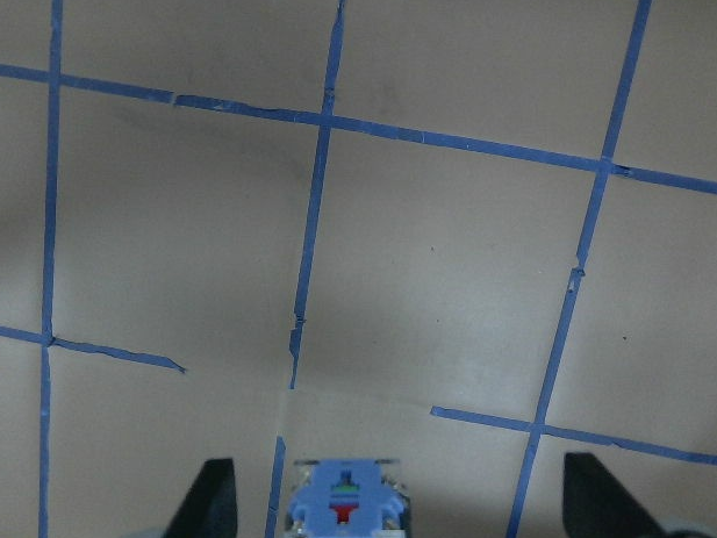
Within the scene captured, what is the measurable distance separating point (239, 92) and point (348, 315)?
8.58 inches

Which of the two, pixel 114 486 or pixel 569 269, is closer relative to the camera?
pixel 569 269

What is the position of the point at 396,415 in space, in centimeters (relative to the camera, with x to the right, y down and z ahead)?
(3.7, 14.0, 51.4)

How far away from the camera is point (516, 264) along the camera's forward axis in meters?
0.48

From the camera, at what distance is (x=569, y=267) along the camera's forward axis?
476 mm

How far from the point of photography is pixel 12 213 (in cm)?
49.3

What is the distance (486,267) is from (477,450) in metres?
0.18

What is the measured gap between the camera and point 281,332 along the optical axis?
50.3 cm

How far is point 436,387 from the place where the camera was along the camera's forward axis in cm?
50.6

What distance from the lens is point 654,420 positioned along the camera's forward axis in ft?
1.65

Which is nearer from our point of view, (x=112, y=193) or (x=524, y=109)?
(x=524, y=109)

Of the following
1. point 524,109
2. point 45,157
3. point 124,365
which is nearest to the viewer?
point 524,109

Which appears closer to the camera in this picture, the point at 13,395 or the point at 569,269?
the point at 569,269

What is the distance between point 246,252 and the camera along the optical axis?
489 mm

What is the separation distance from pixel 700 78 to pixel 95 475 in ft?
2.19

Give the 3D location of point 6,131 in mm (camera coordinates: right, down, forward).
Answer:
(-315, -123, 478)

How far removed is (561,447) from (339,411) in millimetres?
215

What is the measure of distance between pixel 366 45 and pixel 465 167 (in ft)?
0.43

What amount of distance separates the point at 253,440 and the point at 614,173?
413 millimetres

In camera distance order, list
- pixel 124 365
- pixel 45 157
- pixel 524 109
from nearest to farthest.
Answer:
pixel 524 109 < pixel 45 157 < pixel 124 365

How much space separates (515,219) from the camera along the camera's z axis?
0.47m

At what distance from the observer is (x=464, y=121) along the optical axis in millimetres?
455

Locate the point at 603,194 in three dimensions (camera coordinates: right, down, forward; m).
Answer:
(0.211, -0.064, 0.461)
